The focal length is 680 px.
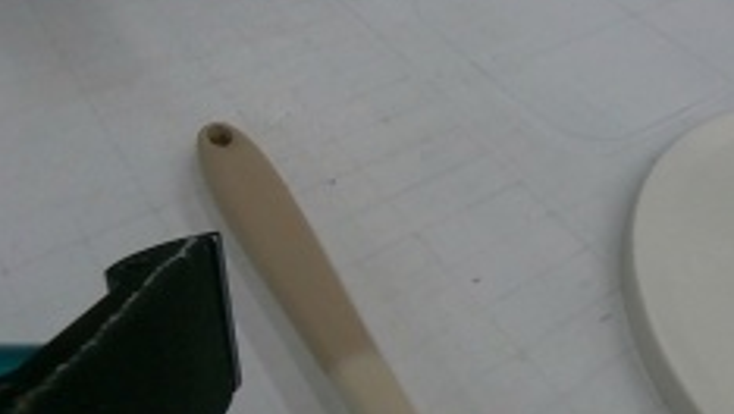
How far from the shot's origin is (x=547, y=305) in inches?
8.64

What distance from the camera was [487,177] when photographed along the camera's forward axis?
26.2 cm

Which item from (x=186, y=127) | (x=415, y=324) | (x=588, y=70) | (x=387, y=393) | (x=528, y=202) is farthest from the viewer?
(x=588, y=70)

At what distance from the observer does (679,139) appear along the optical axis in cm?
25.5

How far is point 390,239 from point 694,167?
0.391 ft

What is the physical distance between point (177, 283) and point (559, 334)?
6.38 inches

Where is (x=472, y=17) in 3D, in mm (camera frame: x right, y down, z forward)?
(53, -95, 340)

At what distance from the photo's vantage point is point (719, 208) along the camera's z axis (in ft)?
0.76

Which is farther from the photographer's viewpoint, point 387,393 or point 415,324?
point 415,324

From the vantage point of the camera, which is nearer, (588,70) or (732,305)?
(732,305)

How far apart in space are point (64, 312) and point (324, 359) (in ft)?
0.28

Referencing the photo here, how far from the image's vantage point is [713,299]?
0.20 meters

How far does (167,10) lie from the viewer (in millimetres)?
345

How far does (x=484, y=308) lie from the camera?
220 mm

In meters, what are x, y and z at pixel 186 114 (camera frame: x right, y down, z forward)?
(-0.071, -0.037, 0.292)

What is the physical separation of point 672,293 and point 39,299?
200 millimetres

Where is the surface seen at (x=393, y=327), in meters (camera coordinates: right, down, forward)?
(0.009, 0.038, 0.217)

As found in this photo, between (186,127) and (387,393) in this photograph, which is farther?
(186,127)

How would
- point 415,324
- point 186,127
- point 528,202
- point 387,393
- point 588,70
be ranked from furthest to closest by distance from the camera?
point 588,70 → point 186,127 → point 528,202 → point 415,324 → point 387,393

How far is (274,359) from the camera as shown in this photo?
21.1 cm

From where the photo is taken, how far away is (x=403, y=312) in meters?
0.22

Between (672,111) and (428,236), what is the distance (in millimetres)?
133

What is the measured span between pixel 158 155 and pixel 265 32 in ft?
0.29
